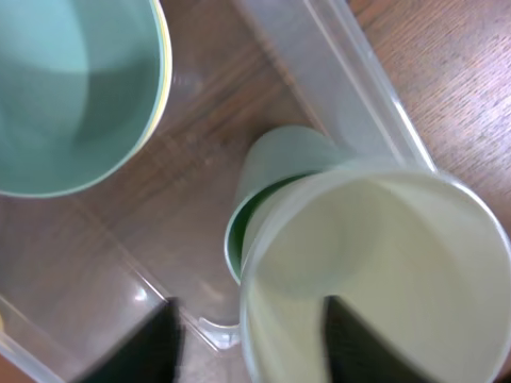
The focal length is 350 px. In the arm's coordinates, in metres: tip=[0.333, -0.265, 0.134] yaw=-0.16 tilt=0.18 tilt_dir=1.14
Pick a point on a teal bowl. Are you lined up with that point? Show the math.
Teal bowl: at (43, 72)
Going straight down, the gripper lands at: (244, 184)
Offset right in the image: about -0.108 m
Offset up in the image: about 0.069 m
Image right, in the arm's axes = (cos(yaw), sin(yaw)) = (cos(-0.16), sin(-0.16)) = (0.987, -0.159)
Image up, in the arm's axes = (-sin(yaw), cos(yaw)) = (0.159, 0.987)
Move = offset right * image right + offset up * image up = -0.108 * (0.987, -0.159) + 0.069 * (0.159, 0.987) = (-0.096, 0.085) m
Target = tip + move = (0.333, -0.265) + (-0.096, 0.085) = (0.237, -0.180) m
Distance to move = sqrt((-0.096)^2 + 0.085^2) = 0.128 m
Lined up (within 0.02 m)? 0.128 >= 0.02, so no
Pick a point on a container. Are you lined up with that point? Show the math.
Container: at (76, 260)
Going straight down, the gripper lands at: (244, 184)
Offset right in the image: about -0.120 m
Offset up in the image: about -0.056 m
Image right, in the arm's axes = (cos(yaw), sin(yaw)) = (cos(-0.16), sin(-0.16)) = (0.987, -0.159)
Image up, in the arm's axes = (-sin(yaw), cos(yaw)) = (0.159, 0.987)
Move = offset right * image right + offset up * image up = -0.120 * (0.987, -0.159) + (-0.056) * (0.159, 0.987) = (-0.127, -0.036) m
Target = tip + move = (0.333, -0.265) + (-0.127, -0.036) = (0.206, -0.301) m
Distance to move = sqrt((-0.127)^2 + (-0.036)^2) = 0.132 m
Lined up (within 0.02 m)? 0.132 >= 0.02, so no
